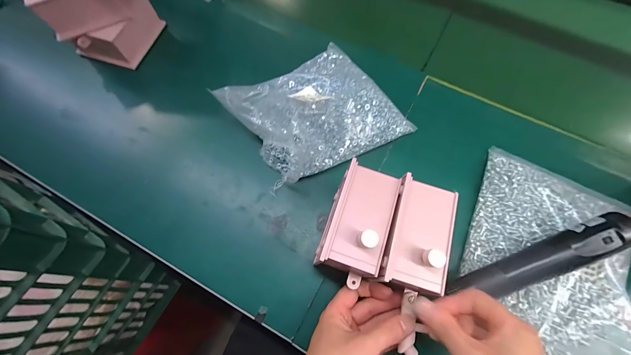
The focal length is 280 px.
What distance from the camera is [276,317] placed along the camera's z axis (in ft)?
1.109

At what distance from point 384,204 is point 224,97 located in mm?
254

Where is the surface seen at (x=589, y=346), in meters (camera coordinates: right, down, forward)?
(0.304, 0.187, 0.312)

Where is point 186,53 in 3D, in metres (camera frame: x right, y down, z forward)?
(-0.229, -0.219, 0.498)

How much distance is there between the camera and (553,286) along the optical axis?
31.7 centimetres

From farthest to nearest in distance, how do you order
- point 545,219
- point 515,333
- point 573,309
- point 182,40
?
1. point 182,40
2. point 545,219
3. point 573,309
4. point 515,333

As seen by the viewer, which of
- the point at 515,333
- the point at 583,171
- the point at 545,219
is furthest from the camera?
the point at 583,171

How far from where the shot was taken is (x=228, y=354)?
0.478 m

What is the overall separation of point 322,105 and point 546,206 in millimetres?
318

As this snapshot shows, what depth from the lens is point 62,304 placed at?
340mm

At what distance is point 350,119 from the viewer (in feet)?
1.257

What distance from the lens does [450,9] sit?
20.98 inches

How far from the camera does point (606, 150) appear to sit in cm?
40.3

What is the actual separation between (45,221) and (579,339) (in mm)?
605

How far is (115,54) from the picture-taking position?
47.9 centimetres

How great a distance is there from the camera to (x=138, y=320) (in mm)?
529

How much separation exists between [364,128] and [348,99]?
0.156ft

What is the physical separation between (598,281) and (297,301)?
0.345 m

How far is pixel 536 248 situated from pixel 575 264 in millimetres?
33

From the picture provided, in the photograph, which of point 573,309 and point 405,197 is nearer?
point 405,197

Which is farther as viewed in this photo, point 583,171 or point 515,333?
point 583,171

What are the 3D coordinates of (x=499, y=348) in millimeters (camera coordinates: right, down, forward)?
(147, 137, 225)
